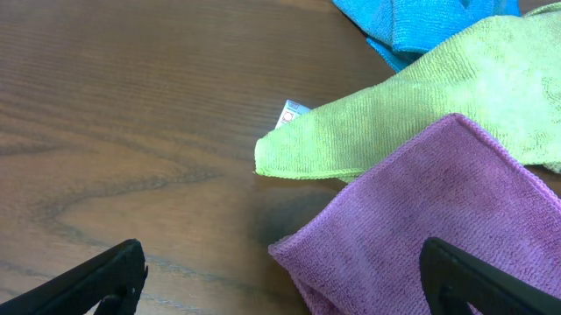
- Sliding the tag @ (294, 109) straight sideways in the image until it meets the light green rag @ (486, 77), which direction would it travel: left or right?
- Right.
- If the left side of the image is trimmed away right up to the gripper, is the light green rag @ (486, 77) removed?
- No.
